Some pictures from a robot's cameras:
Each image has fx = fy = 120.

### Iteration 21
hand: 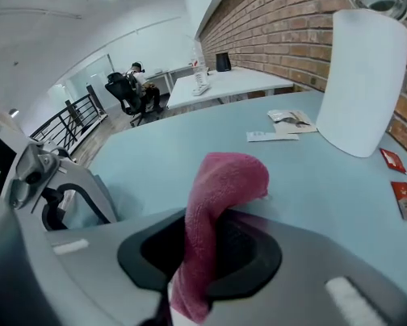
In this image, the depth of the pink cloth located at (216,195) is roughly 9.3 centimeters.

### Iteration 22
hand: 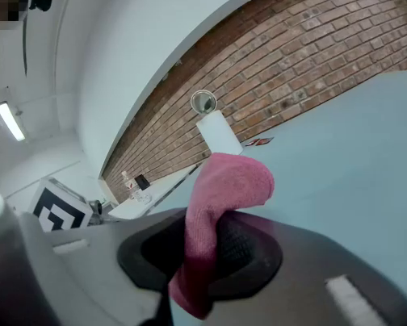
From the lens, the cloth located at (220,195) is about 9.4 centimeters away.
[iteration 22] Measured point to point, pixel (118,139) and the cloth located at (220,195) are 165.8 centimeters apart.
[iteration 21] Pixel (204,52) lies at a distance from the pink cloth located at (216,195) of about 323.1 centimeters.
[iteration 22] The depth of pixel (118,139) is 132.0 centimeters.
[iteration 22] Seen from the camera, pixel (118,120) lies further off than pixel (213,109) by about 45.1 centimeters.
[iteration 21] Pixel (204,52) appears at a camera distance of 212.3 centimeters.
